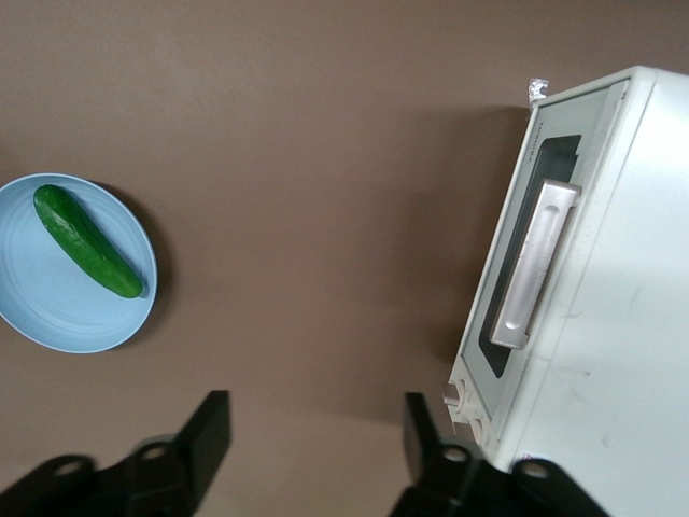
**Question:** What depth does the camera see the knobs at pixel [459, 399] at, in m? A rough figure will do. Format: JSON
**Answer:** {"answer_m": 0.45}

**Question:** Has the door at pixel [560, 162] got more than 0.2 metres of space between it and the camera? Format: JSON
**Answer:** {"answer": true}

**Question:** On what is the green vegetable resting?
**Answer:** On a light blue plate

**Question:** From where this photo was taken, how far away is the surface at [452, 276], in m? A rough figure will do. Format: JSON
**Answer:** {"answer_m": 0.51}

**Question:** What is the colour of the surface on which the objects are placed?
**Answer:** Brown

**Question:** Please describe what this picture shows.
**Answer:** A green cucumber rests on a light blue plate to the left of a white toaster oven on a brown surface, with two black gripper fingers visible at the bottom edge.

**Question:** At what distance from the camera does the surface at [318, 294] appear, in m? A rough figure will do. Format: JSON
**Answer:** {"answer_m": 0.53}

